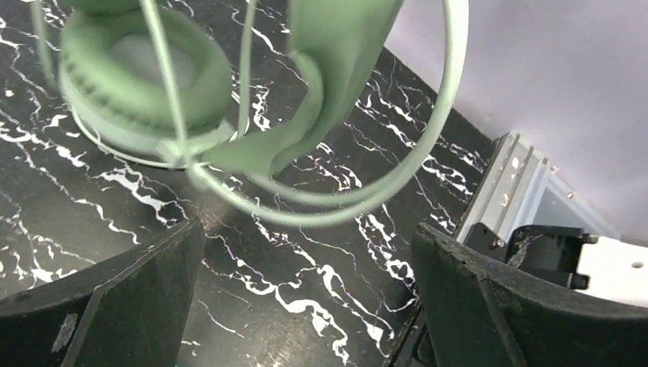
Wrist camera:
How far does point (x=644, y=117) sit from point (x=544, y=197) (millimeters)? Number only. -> 156
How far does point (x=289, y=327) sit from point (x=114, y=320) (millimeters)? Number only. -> 294
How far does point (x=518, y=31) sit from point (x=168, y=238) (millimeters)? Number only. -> 522
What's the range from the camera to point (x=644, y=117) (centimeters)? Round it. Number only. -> 49
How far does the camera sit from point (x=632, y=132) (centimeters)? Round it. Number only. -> 51
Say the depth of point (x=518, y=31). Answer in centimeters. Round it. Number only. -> 49
